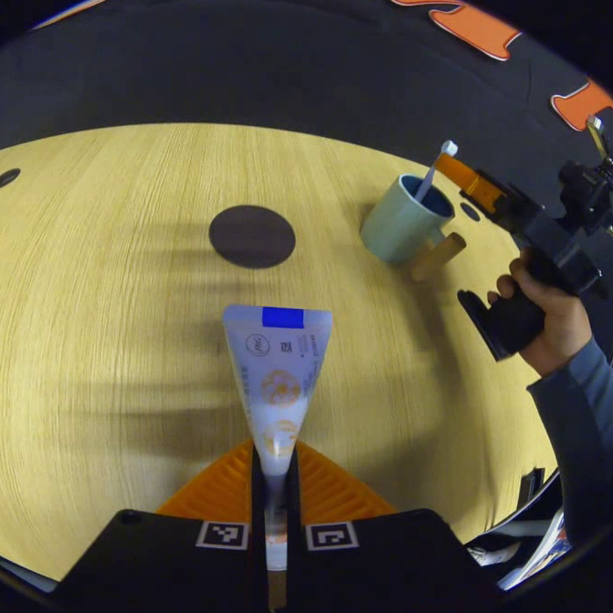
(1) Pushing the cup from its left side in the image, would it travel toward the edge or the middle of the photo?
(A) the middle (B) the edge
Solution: (B)
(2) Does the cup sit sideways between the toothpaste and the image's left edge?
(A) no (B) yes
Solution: (A)
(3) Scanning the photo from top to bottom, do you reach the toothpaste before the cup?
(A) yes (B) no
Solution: (B)
